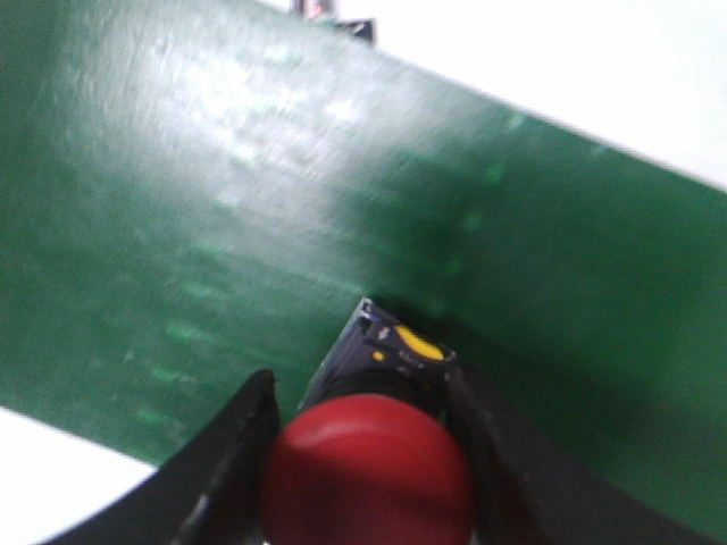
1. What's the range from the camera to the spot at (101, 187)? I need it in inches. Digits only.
7.0
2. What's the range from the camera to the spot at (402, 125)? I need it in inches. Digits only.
6.7
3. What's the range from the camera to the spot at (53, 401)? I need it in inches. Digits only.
7.4
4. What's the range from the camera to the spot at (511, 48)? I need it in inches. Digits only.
6.8
